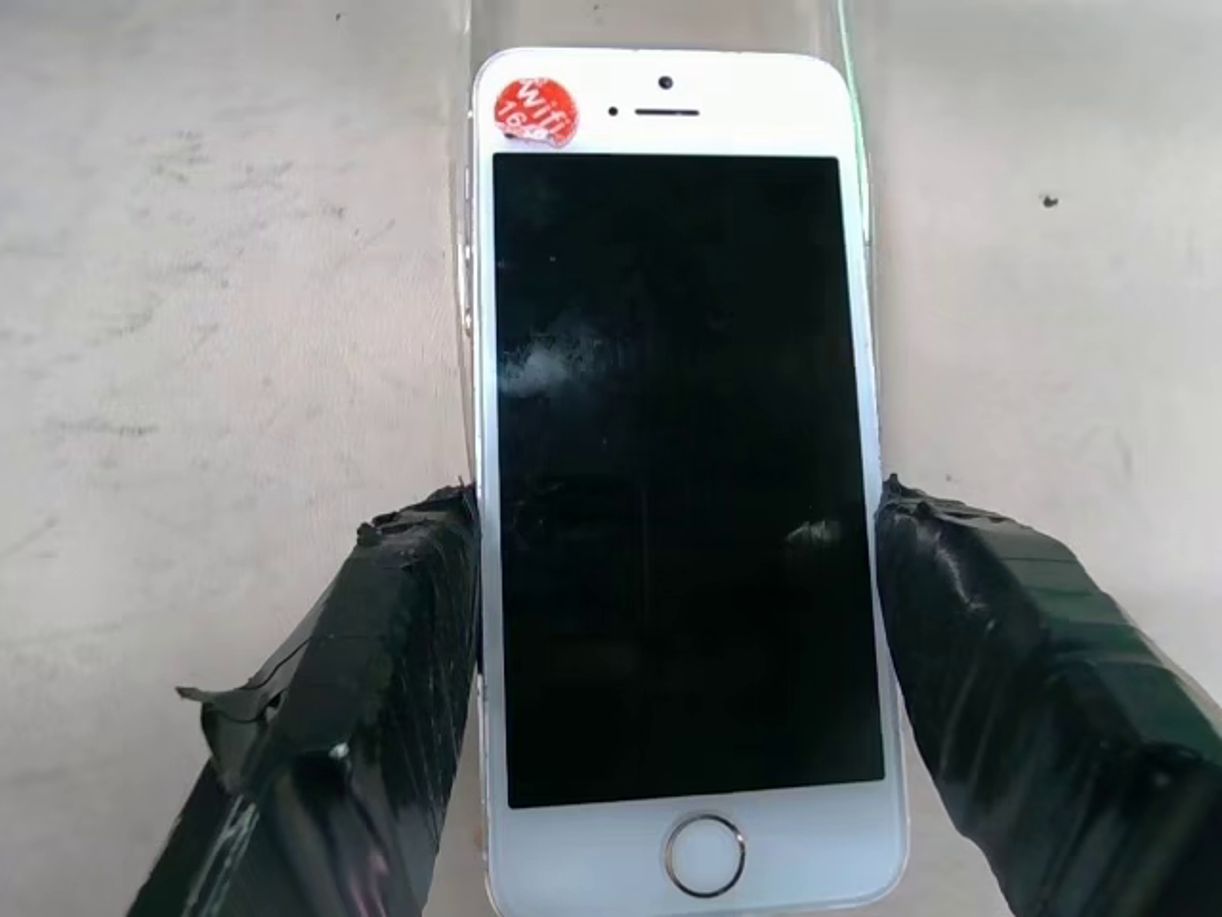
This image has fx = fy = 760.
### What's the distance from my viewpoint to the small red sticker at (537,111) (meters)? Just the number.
0.11

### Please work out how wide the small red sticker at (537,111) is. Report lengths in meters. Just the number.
0.01

